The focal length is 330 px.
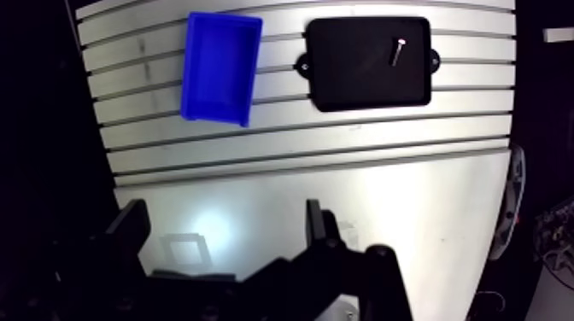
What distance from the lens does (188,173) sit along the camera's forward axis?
0.577 m

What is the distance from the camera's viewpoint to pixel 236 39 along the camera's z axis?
0.479 meters

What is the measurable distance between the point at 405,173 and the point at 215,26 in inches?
16.26

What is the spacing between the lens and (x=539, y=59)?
1.375 meters

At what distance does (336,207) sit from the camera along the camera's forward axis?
23.38 inches

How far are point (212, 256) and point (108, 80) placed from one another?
39.5cm

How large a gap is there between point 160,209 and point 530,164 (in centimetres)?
206.9

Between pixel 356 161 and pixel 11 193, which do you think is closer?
pixel 356 161

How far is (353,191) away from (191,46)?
367 millimetres

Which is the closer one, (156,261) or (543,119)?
(156,261)

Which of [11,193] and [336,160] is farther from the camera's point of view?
[11,193]

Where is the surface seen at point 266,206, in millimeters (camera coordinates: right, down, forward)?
(-30, 67, 592)

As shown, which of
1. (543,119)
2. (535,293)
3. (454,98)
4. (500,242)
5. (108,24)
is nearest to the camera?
(108,24)

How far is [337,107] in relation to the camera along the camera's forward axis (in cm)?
51.7

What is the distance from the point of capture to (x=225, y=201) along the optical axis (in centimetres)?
58.7

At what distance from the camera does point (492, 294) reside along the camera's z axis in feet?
6.805

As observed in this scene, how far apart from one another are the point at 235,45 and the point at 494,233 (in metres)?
0.688

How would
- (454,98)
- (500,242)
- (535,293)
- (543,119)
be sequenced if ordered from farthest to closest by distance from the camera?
1. (535,293)
2. (543,119)
3. (500,242)
4. (454,98)

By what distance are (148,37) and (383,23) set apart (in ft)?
1.255

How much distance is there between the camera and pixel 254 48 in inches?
17.29

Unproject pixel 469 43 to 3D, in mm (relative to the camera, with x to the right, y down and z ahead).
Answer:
(327, -222, 478)

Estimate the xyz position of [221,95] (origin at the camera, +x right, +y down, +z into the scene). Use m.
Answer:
(-0.100, -0.120, 0.517)

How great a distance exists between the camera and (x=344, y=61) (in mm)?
491
